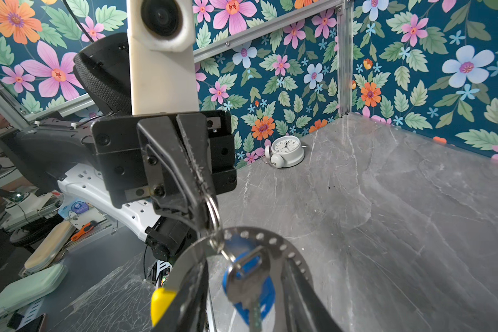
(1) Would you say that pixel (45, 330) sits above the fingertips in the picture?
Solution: nope
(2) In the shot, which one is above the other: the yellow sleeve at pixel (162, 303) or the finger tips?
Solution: the finger tips
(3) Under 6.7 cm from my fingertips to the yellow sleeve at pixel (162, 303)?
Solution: yep
